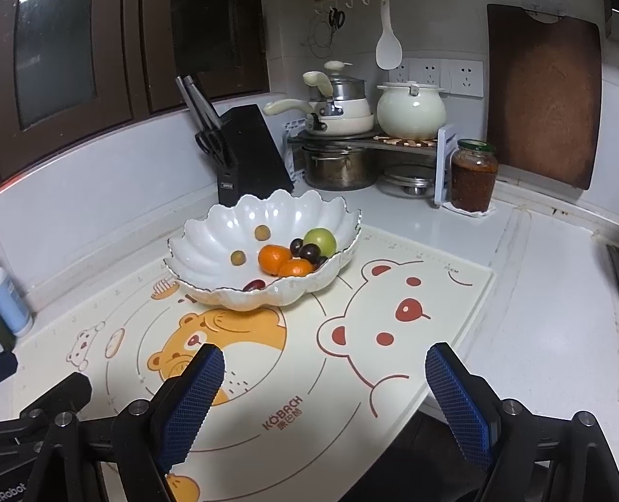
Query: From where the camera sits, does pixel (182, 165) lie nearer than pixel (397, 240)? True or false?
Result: False
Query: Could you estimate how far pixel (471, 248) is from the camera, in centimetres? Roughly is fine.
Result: 44 centimeters
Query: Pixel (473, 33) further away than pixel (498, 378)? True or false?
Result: True
